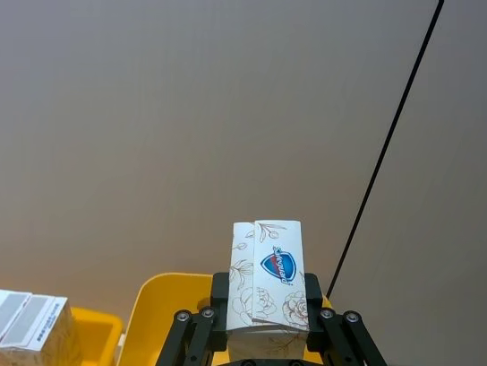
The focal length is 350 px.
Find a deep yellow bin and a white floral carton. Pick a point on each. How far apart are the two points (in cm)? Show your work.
Deep yellow bin: at (99, 329), depth ≈ 37.0 cm
White floral carton: at (266, 323), depth ≈ 14.5 cm
Difference across the image ≈ 17.8 cm
Depth difference = 37.0 − 14.5 = 22.5 cm
Distance = √(difference across the image² + depth difference²) = √(17.8² + 22.5²) = 28.7 cm
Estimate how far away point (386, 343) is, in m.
0.448
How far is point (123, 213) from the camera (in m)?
0.357
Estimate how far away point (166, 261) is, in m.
0.389
